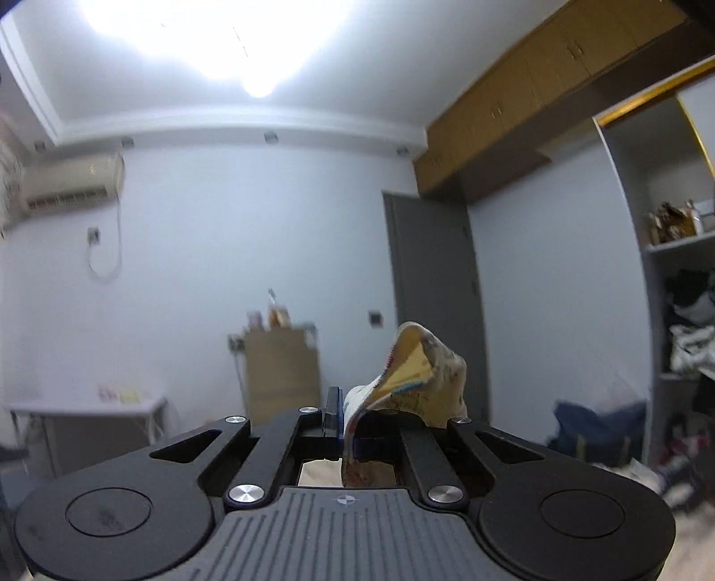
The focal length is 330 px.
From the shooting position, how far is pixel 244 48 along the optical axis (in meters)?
1.328

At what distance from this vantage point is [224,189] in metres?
2.009

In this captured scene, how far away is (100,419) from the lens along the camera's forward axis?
138.8 centimetres

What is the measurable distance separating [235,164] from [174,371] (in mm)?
1417

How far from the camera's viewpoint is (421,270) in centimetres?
238.3

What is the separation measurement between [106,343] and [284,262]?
1.256 meters

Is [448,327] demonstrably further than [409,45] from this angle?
Yes

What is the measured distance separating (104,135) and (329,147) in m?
1.664

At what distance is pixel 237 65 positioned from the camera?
149.3 centimetres

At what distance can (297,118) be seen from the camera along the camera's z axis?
2.005m

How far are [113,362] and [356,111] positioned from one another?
2.314m

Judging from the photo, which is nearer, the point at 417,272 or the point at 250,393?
the point at 250,393

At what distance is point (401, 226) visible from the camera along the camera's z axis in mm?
2375

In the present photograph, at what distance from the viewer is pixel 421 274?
2.380 metres

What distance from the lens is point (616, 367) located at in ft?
4.733

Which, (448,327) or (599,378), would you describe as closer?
(599,378)

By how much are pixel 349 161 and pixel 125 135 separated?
1665mm

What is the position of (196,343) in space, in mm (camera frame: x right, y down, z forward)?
(-901, 159, 1845)

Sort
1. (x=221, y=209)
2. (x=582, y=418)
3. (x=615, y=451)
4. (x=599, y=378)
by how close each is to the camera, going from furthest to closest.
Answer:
1. (x=221, y=209)
2. (x=599, y=378)
3. (x=582, y=418)
4. (x=615, y=451)

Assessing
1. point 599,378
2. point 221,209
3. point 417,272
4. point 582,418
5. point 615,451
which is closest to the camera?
point 615,451

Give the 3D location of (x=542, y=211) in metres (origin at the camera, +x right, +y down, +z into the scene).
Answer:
(1.291, -0.704, 1.890)

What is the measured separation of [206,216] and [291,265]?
25.73 inches

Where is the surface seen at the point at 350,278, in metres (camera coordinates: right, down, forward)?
(0.009, -0.255, 2.221)
